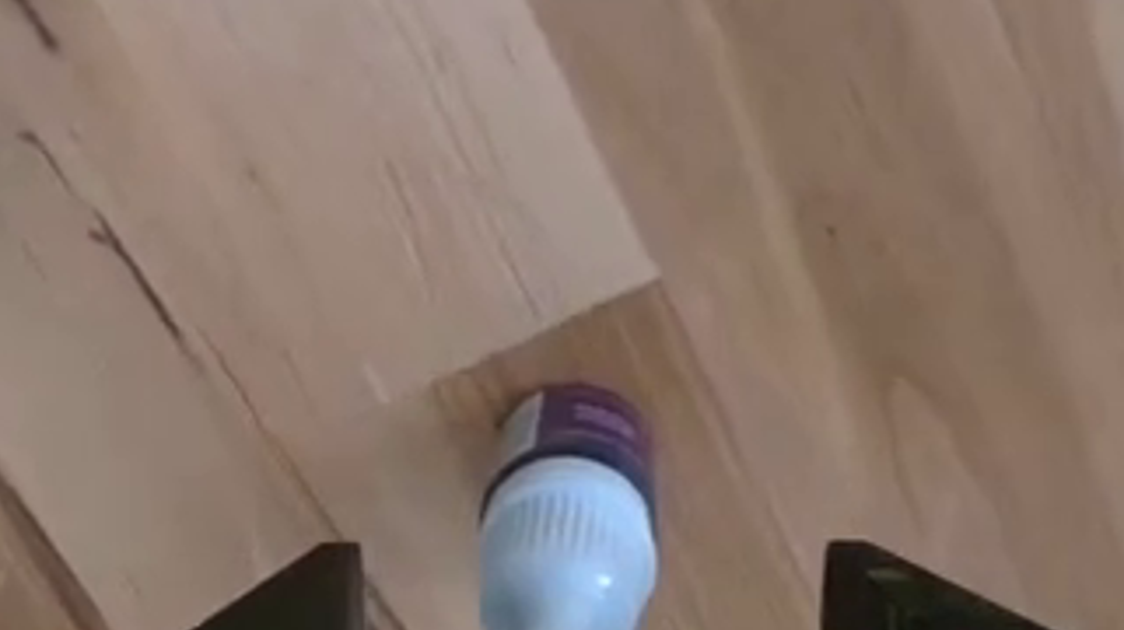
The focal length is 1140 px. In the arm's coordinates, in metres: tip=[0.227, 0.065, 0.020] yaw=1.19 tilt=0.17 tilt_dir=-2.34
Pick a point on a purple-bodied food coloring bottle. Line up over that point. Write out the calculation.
Purple-bodied food coloring bottle: pixel (558, 530)
Spot straight below the gripper: (602, 584)
Gap right in the image: about -0.004 m
Gap up in the image: about 0.007 m
Image right, in the arm's axes = (cos(yaw), sin(yaw)) = (cos(1.19), sin(1.19)) = (0.372, 0.928)
Image up, in the arm's axes = (-sin(yaw), cos(yaw)) = (-0.928, 0.372)
Move = gap right * image right + gap up * image up = -0.004 * (0.372, 0.928) + 0.007 * (-0.928, 0.372) = (-0.008, -0.001) m
Target = tip + move = (0.227, 0.065) + (-0.008, -0.001) = (0.219, 0.064) m
Length of the move = sqrt((-0.008)^2 + (-0.001)^2) = 0.008 m
Lined up before moving (within 0.02 m)? 0.008 < 0.02, so yes
